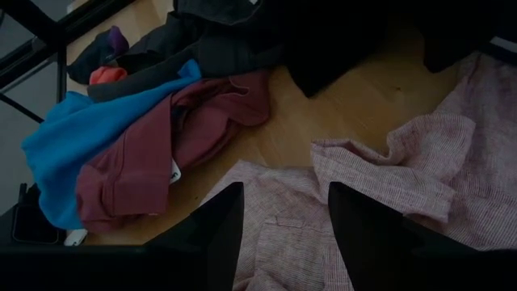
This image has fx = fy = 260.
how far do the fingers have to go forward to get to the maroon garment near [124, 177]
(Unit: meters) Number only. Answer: 0.106
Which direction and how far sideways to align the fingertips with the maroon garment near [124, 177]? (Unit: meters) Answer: 0.128 left
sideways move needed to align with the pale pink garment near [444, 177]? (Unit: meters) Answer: 0.109 right
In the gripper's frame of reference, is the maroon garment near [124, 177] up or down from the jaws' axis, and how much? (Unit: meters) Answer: 0.049 down
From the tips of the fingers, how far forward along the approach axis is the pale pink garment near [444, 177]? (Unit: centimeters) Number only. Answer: 5.6
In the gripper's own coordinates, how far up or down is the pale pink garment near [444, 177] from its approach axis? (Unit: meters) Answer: 0.022 down
